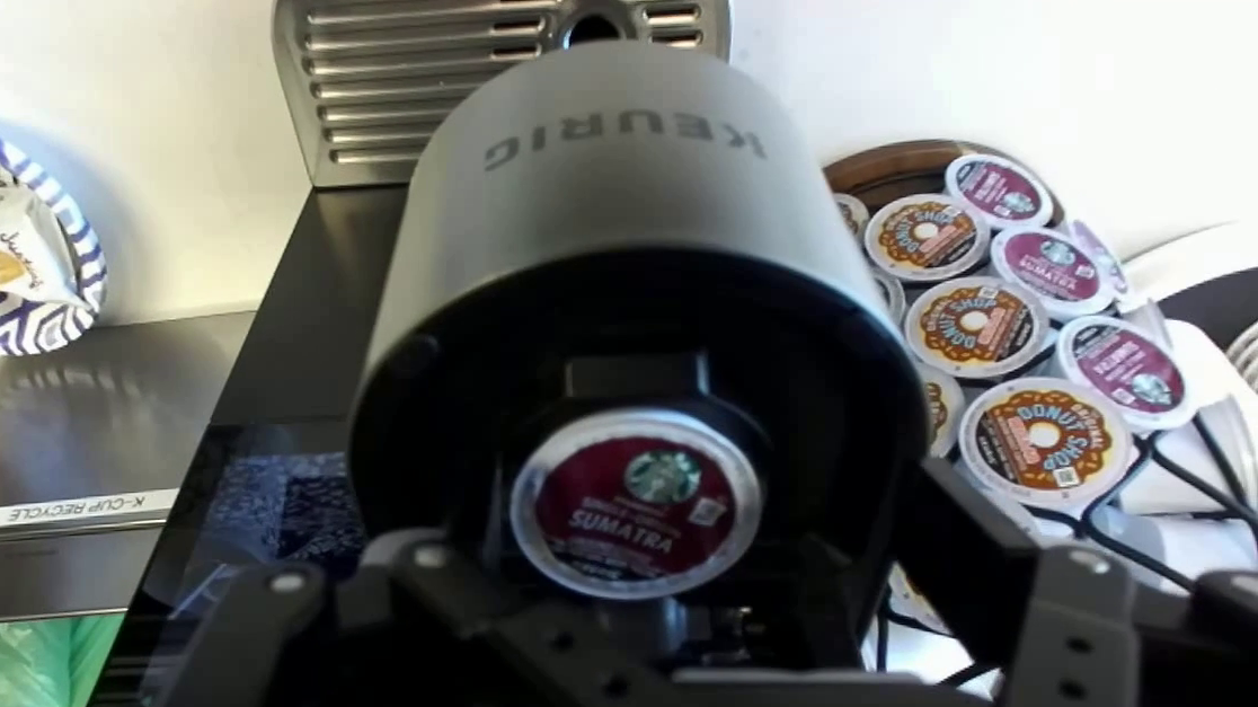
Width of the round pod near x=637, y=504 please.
5.0 cm

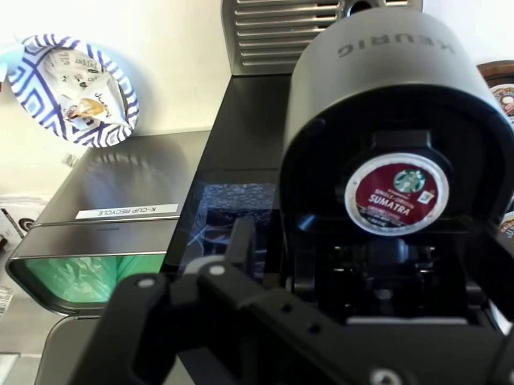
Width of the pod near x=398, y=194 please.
5.1 cm

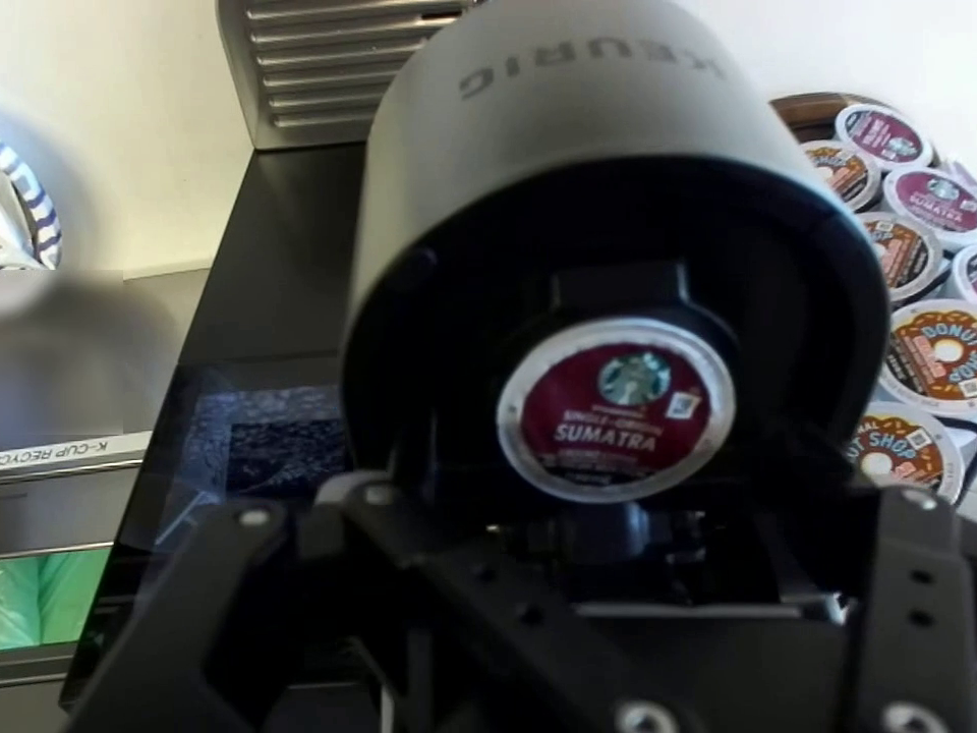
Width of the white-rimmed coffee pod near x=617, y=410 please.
5.1 cm

